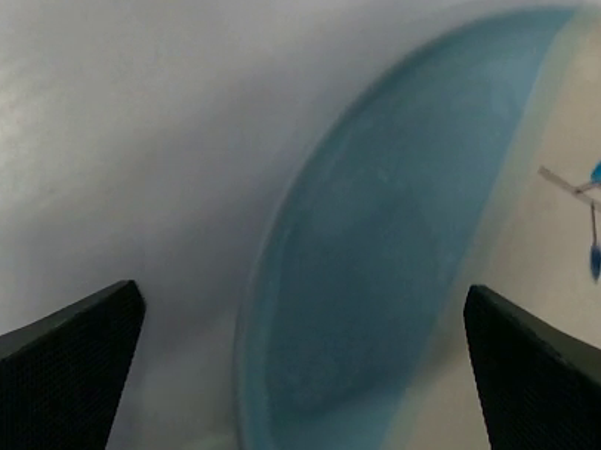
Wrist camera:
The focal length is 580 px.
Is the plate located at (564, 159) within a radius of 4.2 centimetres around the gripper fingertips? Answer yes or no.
No.

